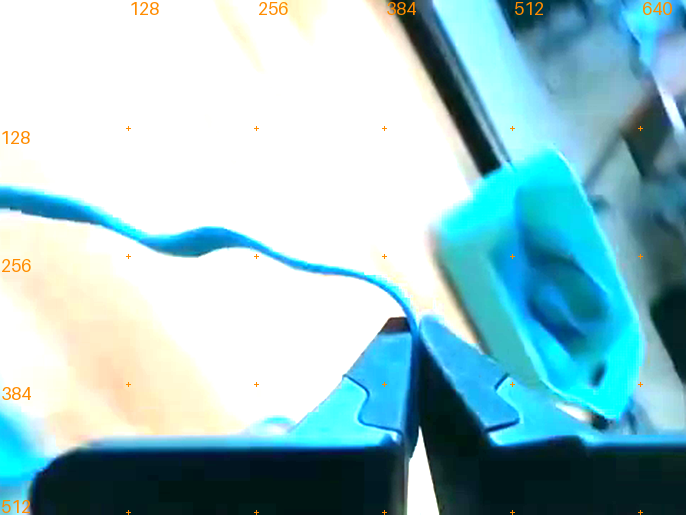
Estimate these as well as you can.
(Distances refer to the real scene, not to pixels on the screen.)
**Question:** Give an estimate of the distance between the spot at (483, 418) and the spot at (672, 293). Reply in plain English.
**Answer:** Approximately 3.51 metres.

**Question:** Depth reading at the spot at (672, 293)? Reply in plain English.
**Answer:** Close to 2.85 metres.

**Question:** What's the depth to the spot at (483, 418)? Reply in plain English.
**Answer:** Maybe 0.06 metres.

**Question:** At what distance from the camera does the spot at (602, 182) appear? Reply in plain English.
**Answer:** Estimated at 2.77 metres.

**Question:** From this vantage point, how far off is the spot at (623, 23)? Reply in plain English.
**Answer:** It's about 3.28 metres away.

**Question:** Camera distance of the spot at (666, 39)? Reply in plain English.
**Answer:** 3.15 metres from the camera.

